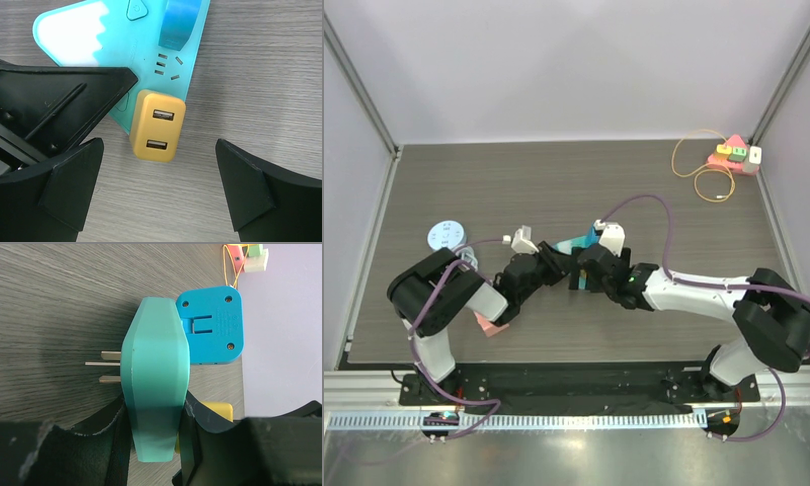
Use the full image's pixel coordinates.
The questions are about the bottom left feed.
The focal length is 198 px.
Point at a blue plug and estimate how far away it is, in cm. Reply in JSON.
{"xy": [214, 324], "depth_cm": 16.1}
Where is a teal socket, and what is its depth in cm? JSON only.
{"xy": [156, 370], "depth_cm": 8.7}
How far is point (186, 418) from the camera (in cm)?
9.6
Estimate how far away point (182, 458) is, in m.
0.112
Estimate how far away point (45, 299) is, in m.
0.122
